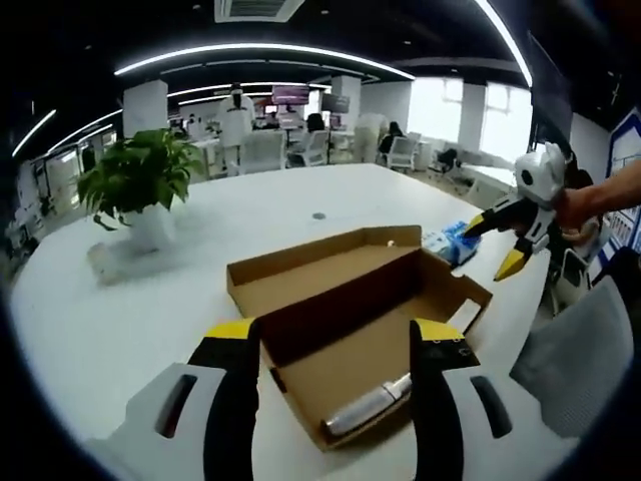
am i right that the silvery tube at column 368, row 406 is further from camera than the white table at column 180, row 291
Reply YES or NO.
NO
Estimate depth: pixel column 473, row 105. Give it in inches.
about 136.0 in
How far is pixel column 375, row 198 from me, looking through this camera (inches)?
about 30.4 in
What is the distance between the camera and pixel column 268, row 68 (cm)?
about 453.1 cm
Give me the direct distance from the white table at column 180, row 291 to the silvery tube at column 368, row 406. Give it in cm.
about 36.9 cm
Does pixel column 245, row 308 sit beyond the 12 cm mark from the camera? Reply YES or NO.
YES
